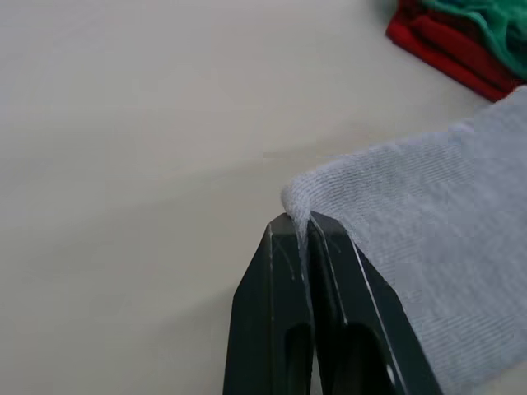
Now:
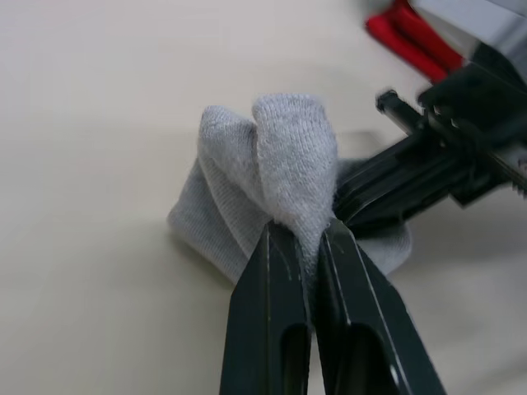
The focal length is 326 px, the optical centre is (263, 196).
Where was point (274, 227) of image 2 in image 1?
on the gripper
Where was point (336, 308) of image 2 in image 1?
on the gripper
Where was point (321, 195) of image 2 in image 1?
moved
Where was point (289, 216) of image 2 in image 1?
moved
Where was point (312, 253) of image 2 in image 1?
moved
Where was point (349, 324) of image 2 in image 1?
on the gripper
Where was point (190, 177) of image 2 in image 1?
hidden
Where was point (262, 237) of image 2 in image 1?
on the gripper
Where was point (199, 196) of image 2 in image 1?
hidden
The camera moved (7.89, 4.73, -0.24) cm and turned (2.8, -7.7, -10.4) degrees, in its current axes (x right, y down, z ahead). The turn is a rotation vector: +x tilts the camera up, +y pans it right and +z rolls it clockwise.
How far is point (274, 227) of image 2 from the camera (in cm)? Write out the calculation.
Match in image 1: it moves with the camera, so can't triangulate
Depth by eye ≈ 7.8 cm
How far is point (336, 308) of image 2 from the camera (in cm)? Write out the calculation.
Match in image 1: it moves with the camera, so can't triangulate
Depth by eye ≈ 6.2 cm
